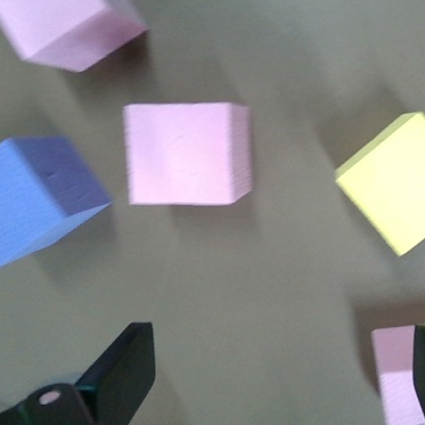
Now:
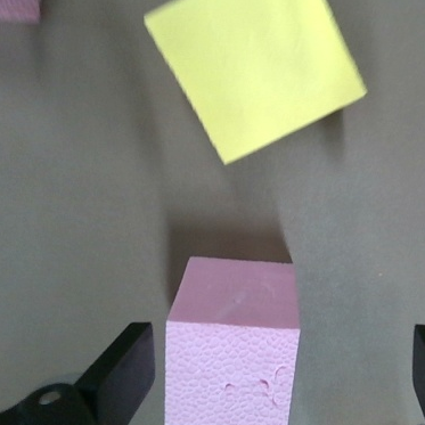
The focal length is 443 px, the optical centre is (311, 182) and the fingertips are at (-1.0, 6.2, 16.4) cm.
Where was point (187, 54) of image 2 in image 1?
[366, 191]
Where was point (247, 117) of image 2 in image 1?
[409, 222]
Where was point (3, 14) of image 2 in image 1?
[244, 194]
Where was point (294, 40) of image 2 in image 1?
out of view
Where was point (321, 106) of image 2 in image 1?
out of view
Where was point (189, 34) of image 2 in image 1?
[365, 179]
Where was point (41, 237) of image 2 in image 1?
[266, 336]
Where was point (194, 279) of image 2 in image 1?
[384, 345]
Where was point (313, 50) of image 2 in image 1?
out of view
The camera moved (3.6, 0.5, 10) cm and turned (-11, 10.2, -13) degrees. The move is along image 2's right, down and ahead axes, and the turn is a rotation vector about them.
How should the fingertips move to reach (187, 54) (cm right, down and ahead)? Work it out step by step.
Same point in image 1: (366, 191)
Lens distortion: small
Corrected for the turn = (366, 191) rotated by (11, -10.2, 13) degrees = (294, 109)
Parallax in x = 294 - 187 = 107 px
Pixels from centre = 294 - 311 = -17 px
Depth = (focal length · move right - pixels from centre · move ahead) / parallax = (443 · 3.6 - (-17) · 10) / 107 = (1594.8 - (-170)) / 107 = 1764.8 / 107 = 16.5 cm
Right of the camera = (x - centre x) · depth / focal length = (187 - 311) · 16.5 / 443 = -4.6 cm
Down from the camera = (y - centre y) · depth / focal length = (54 - 182) · 16.5 / 443 = -4.8 cm
Offset = (right, down, depth) - fingertips = (-4.6, -4.8, 16.5) - (-1.0, 6.2, 16.4) = (-3.6, -11.0, 0.1) cm
Between the fingers? no
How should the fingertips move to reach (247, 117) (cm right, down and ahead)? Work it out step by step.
Same point in image 1: (409, 222)
Lens distortion: small
Corrected for the turn = (409, 222) rotated by (11, -10.2, 13) degrees = (327, 149)
Parallax in x = 327 - 247 = 80 px
Pixels from centre = 327 - 311 = 16 px
Depth = (focal length · move right - pixels from centre · move ahead) / parallax = (443 · 3.6 - 16 · 10) / 80 = (1594.8 - 160) / 80 = 1434.8 / 80 = 17.9 cm
Right of the camera = (x - centre x) · depth / focal length = (247 - 311) · 17.9 / 443 = -2.6 cm
Down from the camera = (y - centre y) · depth / focal length = (117 - 182) · 17.9 / 443 = -2.6 cm
Offset = (right, down, depth) - fingertips = (-2.6, -2.6, 17.9) - (-1.0, 6.2, 16.4) = (-1.6, -8.8, 1.5) cm
Between the fingers? no
